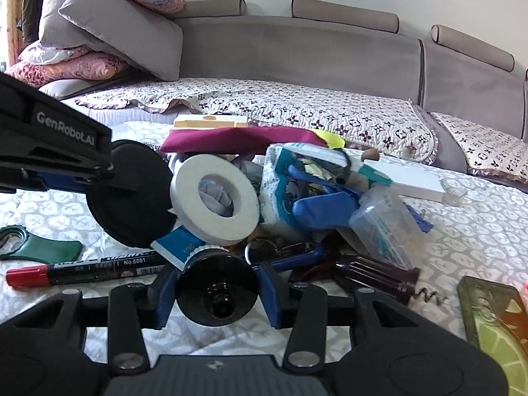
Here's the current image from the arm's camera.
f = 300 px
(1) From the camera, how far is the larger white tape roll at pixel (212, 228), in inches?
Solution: 5.7 inches.
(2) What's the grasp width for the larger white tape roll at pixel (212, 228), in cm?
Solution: 5.1 centimetres.
